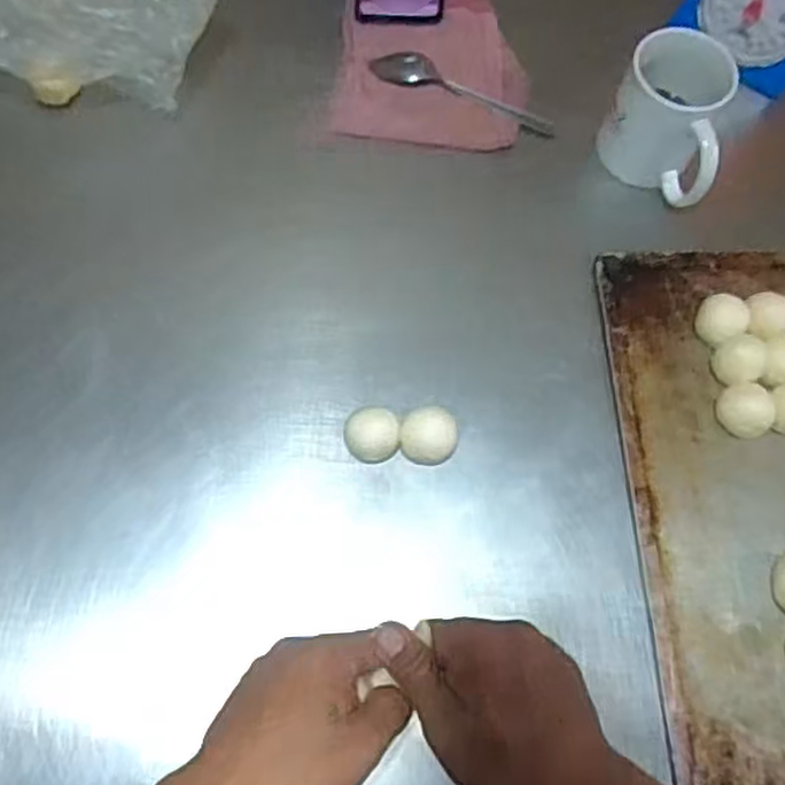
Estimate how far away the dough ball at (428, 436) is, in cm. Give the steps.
Endpoints: (399, 436), (458, 436)
True size ≈ 4.3 cm
Size in the image = 458 − 399 = 59 px
Focal length ≈ 790 px
Distance = focal length × true size ÷ size in the image = 790 × 4.3 ÷ 59 = 57.6 cm
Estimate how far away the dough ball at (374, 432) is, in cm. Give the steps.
Endpoints: (372, 407), (372, 464)
True size ≈ 4.2 cm
Size in the image = 464 − 407 = 57 px
Distance = focal length × true size ÷ size in the image = 790 × 4.2 ÷ 57 = 58.2 cm
